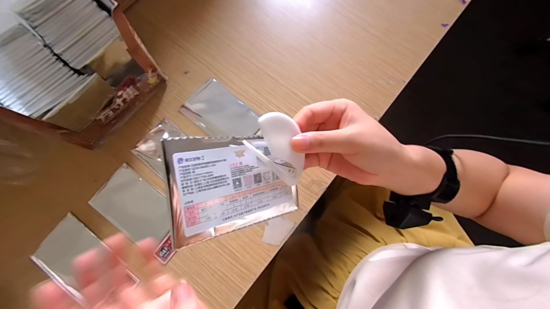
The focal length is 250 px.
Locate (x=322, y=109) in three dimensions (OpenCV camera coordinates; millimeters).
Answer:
(46, -44, 239)

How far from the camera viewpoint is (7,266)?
1.103ft

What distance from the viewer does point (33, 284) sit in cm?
33.2

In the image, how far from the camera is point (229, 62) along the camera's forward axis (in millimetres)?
418

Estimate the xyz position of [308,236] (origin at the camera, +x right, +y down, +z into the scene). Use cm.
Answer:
(8.3, 20.6, 62.0)

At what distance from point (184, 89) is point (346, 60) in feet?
0.901

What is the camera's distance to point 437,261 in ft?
0.906

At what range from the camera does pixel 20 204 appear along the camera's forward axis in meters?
0.362

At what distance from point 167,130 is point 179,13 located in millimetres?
222

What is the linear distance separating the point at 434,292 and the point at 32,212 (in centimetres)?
53.3

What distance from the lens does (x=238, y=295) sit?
0.328 metres

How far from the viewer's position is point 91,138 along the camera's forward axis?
361 mm

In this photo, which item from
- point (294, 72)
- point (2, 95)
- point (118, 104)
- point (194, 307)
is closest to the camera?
point (194, 307)

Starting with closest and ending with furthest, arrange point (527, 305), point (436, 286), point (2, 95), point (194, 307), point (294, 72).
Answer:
1. point (194, 307)
2. point (527, 305)
3. point (436, 286)
4. point (2, 95)
5. point (294, 72)

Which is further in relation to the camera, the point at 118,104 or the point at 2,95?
the point at 118,104

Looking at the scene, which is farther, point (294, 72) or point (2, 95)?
point (294, 72)

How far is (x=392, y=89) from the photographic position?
1.328 feet

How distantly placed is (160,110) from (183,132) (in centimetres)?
5.6

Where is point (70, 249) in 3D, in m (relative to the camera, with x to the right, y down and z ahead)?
(-0.276, 0.129, 0.334)

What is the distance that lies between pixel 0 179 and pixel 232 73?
37.1 centimetres

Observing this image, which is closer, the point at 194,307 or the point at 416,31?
the point at 194,307

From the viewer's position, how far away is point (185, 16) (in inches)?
17.34

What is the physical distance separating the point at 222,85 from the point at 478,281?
397 mm
